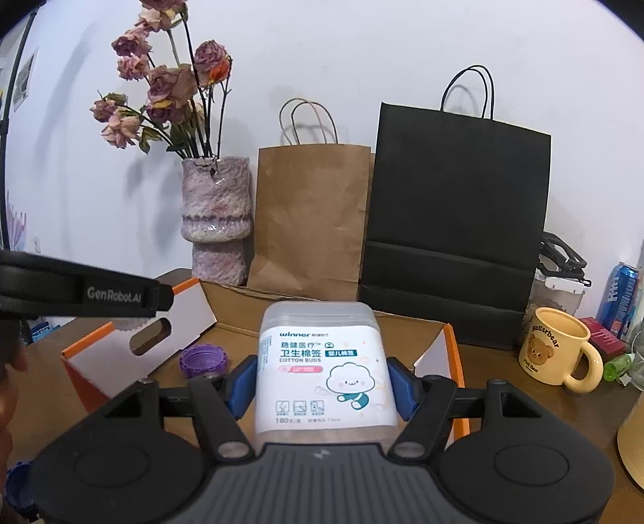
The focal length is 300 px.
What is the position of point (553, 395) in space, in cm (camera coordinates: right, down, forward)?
(30.2, 13.7, 28.9)

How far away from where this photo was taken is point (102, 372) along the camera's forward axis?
228 mm

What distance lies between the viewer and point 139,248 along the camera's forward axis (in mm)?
716

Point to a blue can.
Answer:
(618, 298)

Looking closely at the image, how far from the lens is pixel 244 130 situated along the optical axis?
522 millimetres

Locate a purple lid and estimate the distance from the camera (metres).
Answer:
[203,360], 0.301 metres

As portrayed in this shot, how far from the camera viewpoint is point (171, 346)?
0.325 metres

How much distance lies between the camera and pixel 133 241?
0.716 metres

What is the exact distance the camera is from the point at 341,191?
1.482 feet

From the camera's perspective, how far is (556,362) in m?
0.298

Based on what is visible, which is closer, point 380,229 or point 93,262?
point 380,229

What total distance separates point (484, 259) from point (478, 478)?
0.389 meters

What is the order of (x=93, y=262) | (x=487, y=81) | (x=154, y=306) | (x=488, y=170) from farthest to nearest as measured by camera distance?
(x=93, y=262)
(x=487, y=81)
(x=488, y=170)
(x=154, y=306)

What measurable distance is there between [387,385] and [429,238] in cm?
31.8

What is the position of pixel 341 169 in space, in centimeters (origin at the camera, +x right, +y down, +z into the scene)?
(2.8, -19.0, 44.4)

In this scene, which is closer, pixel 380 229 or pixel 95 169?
pixel 380 229

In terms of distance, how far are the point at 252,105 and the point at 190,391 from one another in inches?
23.04

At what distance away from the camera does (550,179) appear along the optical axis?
388 mm

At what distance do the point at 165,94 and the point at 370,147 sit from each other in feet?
1.090

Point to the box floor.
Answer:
(238,343)

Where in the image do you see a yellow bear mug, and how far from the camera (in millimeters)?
(558, 349), 294 millimeters
